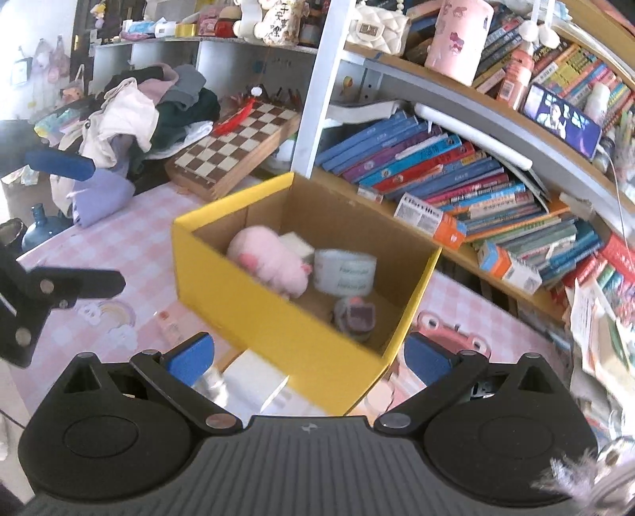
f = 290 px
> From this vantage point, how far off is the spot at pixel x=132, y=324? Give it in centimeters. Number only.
29.9
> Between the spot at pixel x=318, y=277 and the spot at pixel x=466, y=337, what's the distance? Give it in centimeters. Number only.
25.9
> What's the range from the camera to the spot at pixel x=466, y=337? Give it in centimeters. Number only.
40.8
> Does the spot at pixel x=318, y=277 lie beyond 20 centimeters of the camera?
Yes
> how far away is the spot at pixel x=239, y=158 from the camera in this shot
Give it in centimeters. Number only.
51.5
